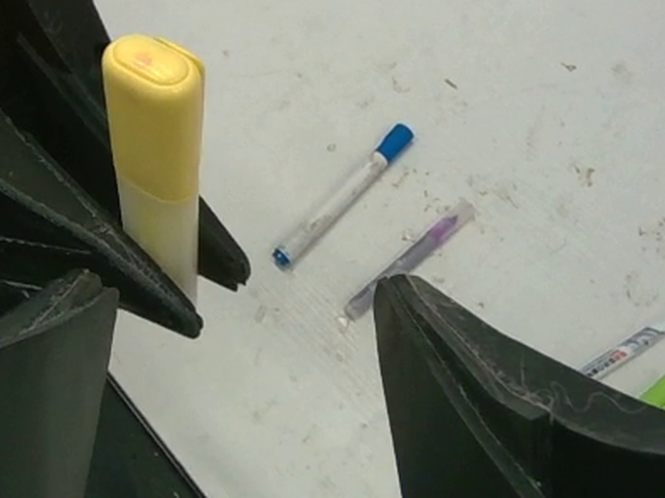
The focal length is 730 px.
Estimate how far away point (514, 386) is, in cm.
8.3
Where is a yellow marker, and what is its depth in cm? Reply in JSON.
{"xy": [152, 71], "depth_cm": 15.5}
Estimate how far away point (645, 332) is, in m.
0.47
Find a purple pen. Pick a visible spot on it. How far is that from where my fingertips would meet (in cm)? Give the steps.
Where the fingertips would meet: pixel (239, 278), depth ≈ 14.9 cm
Purple pen: pixel (445, 227), depth ≈ 52.9 cm
Forward = object depth - fingertip depth = 52.9 - 14.9 = 38.0 cm
Right of the fingertips ≈ 14.1 cm
Down from the fingertips ≈ 1.0 cm
Straight-line distance = sqrt(forward^2 + right^2 + down^2) = sqrt(38.0^2 + 14.1^2 + 1.0^2) = 40.5 cm
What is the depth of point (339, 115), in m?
0.59
